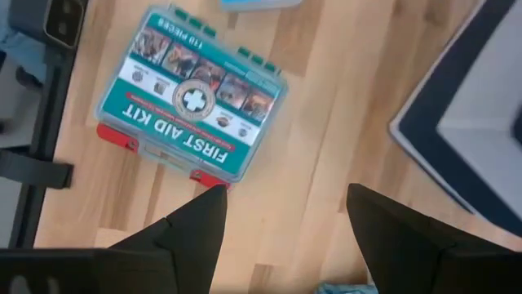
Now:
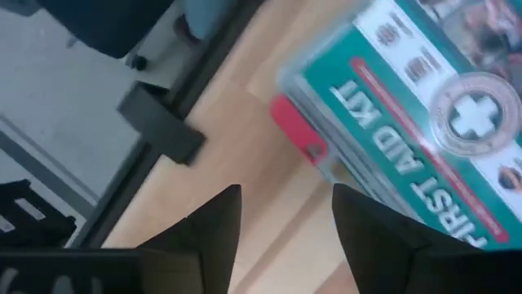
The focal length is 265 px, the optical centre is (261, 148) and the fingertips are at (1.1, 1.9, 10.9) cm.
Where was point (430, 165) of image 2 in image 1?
[186, 129]
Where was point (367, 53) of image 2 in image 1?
[132, 88]
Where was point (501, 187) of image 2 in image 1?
[221, 127]
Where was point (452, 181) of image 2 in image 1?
[199, 132]
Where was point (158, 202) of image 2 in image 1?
[59, 220]
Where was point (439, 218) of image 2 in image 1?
[202, 152]
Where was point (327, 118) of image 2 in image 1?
[130, 126]
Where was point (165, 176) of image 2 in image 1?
[55, 201]
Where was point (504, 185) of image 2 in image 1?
[222, 125]
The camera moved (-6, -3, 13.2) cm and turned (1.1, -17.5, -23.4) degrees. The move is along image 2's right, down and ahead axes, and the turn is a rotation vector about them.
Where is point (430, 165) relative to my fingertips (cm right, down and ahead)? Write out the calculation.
In image 1: (186, 129)
Lens distortion: small
Corrected for the turn = (186, 129) rotated by (-1.1, 17.5, 23.4) degrees = (279, 123)
Parallax in x = 279 - 430 = -151 px
Pixels from centre = 279 - 261 = 18 px
Depth = (focal length * move right - pixels from centre * move ahead) / parallax = (265 * (-6) - 18 * 13.2) / (-151) = (-1590 - 237.6) / (-151) = -1827.6 / (-151) = 12.1 cm
Right of the camera = (x - centre x) * depth / focal length = (430 - 261) * 12.1 / 265 = 7.7 cm
Down from the camera = (y - centre y) * depth / focal length = (165 - 148) * 12.1 / 265 = 0.8 cm
From the fingertips = (right, down, depth) - fingertips = (7.7, 0.8, 12.1) - (1.1, 1.9, 10.9) = (6.6, -1.1, 1.2) cm
Between the fingers? no
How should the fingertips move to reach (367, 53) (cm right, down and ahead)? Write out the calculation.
In image 1: (132, 88)
Lens distortion: small
Corrected for the turn = (132, 88) rotated by (-1.1, 17.5, 23.4) degrees = (250, 71)
Parallax in x = 250 - 367 = -117 px
Pixels from centre = 250 - 261 = -11 px
Depth = (focal length * move right - pixels from centre * move ahead) / parallax = (265 * (-6) - (-11) * 13.2) / (-117) = (-1590 - (-145.2)) / (-117) = -1444.8 / (-117) = 12.3 cm
Right of the camera = (x - centre x) * depth / focal length = (367 - 261) * 12.3 / 265 = 4.9 cm
Down from the camera = (y - centre y) * depth / focal length = (53 - 148) * 12.3 / 265 = -4.4 cm
From the fingertips = (right, down, depth) - fingertips = (4.9, -4.4, 12.3) - (1.1, 1.9, 10.9) = (3.8, -6.3, 1.4) cm
Between the fingers? no
